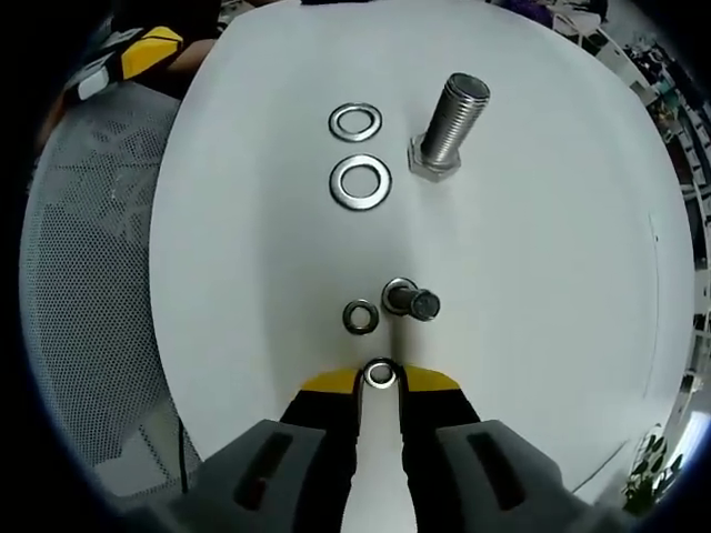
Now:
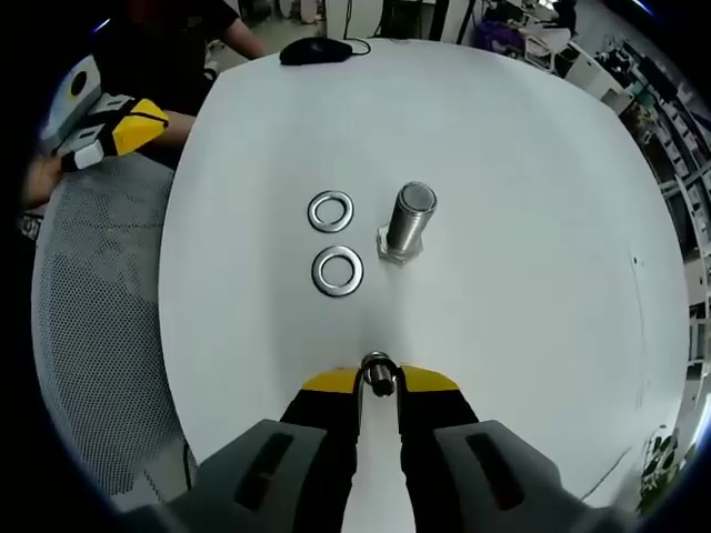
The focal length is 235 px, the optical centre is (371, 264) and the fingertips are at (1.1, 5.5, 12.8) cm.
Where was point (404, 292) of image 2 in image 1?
[436, 210]
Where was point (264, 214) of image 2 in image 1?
[279, 125]
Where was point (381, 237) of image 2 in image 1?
[414, 146]
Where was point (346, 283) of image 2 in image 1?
[369, 195]
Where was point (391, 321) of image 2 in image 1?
[418, 244]
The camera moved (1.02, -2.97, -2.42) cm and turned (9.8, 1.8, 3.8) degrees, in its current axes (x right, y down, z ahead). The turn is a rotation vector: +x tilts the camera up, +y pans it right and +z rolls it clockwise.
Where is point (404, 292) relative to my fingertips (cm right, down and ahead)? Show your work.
In image 1: (436, 210)
Lens distortion: small
Without the rotation = (436, 210) rotated by (-9.8, -1.8, -3.8) degrees = (424, 248)
Disparity in y = 248 − 292 = -44 px
Pixels from centre = 248 − 264 = -16 px
Depth = (focal length × move down − pixels from centre × move ahead) / disparity = (235 × (-2.97) − (-16) × (-2.42)) / (-44) = (-697.95 − 38.72) / (-44) = -736.67 / (-44) = 16.7 cm
Right of the camera = (x − centre x) × depth / focal length = (404 − 371) × 16.7 / 235 = 2.3 cm
Down from the camera = (y − centre y) × depth / focal length = (292 − 264) × 16.7 / 235 = 2.0 cm
From the fingertips = (right, down, depth) − fingertips = (2.3, 2.0, 16.7) − (1.1, 5.5, 12.8) = (1.2, -3.5, 3.9) cm
Between the fingers? no
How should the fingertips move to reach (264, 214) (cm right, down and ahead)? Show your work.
In image 1: (279, 125)
Lens distortion: too large to triangulate
Depth ≈ 17.3 cm
Right of the camera ≈ -8.6 cm
Down from the camera ≈ -4.0 cm
From the fingertips = (right, down, depth) − fingertips = (-8.6, -4.0, 17.3) − (1.1, 5.5, 12.8) = (-9.7, -9.5, 4.5) cm
Between the fingers? no
